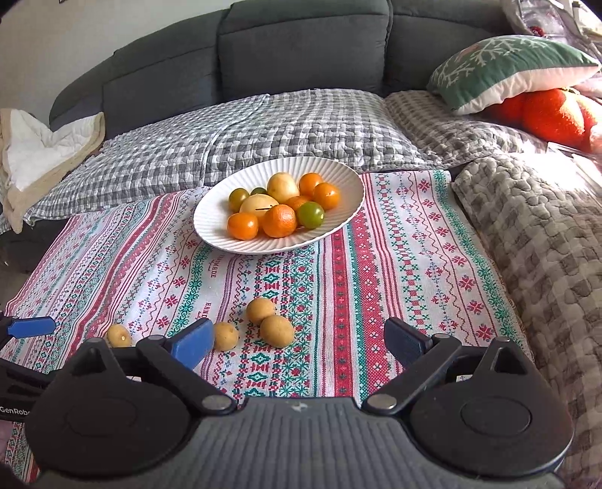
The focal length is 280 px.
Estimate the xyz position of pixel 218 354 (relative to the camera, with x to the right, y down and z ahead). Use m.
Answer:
(-0.070, 0.086, 0.226)

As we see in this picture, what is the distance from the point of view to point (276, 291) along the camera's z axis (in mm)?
272

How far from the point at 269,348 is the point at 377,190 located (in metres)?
0.245

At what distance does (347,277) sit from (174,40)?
112.3 centimetres

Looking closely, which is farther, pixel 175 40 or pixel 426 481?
pixel 175 40

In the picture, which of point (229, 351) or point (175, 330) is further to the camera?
point (175, 330)

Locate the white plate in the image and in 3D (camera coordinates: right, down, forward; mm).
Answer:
(211,225), at (-104, -36, 322)

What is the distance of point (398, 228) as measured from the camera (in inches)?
12.02

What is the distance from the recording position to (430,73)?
635 mm

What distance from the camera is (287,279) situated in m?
0.276

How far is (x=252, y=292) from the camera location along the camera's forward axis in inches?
10.87

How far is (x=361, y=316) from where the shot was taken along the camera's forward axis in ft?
0.761

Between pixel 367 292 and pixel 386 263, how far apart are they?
3.7 cm

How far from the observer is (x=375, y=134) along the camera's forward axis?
41.1 centimetres

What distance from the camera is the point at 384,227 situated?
309 mm

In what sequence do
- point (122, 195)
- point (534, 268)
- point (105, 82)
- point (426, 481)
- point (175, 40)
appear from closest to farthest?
point (426, 481)
point (534, 268)
point (122, 195)
point (175, 40)
point (105, 82)

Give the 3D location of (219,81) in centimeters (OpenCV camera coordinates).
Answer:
(-28.1, -62.3, 83.1)

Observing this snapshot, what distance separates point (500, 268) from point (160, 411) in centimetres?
32.2
